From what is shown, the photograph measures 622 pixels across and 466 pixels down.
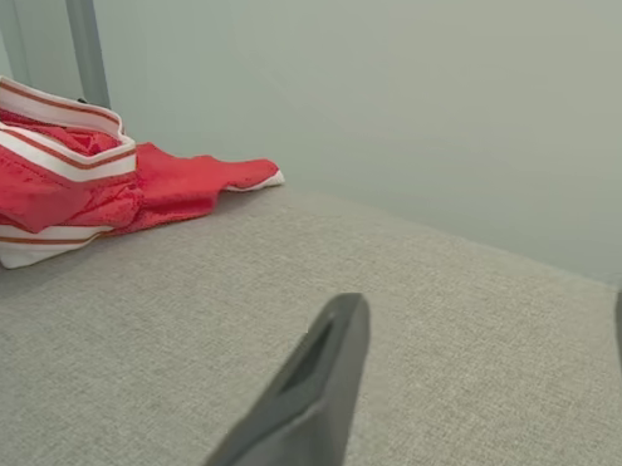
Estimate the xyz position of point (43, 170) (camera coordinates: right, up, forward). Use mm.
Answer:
(-148, 35, 396)

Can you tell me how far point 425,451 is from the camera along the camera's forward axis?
0.863ft

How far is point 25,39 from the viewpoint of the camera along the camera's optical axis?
3.720 feet

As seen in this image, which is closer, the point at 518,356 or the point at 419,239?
the point at 518,356

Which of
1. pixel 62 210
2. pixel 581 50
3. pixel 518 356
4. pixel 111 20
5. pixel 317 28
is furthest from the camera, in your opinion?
pixel 111 20

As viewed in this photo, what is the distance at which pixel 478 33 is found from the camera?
0.70 m

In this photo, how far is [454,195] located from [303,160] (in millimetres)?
256

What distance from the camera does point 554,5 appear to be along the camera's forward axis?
0.63 m

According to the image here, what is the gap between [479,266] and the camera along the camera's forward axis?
1.395ft

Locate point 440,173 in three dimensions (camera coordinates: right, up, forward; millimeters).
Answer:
(167, 78, 800)

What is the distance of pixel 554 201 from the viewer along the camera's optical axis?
2.309 ft

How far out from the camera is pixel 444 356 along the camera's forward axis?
322 mm

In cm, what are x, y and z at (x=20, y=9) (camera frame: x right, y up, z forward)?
(-44.8, 35.3, 111.6)

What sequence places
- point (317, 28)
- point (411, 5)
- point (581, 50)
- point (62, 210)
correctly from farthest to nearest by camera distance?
point (317, 28) → point (411, 5) → point (581, 50) → point (62, 210)

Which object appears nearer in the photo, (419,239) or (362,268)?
(362,268)

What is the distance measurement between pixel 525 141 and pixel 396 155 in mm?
192

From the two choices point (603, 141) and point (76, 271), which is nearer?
point (76, 271)

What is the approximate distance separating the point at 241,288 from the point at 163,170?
0.17 m

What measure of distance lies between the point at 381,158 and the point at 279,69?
0.652 feet

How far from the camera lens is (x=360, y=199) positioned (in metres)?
0.91

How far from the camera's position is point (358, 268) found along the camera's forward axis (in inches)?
16.38

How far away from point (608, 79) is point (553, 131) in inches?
3.41

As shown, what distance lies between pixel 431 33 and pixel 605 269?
0.35 metres
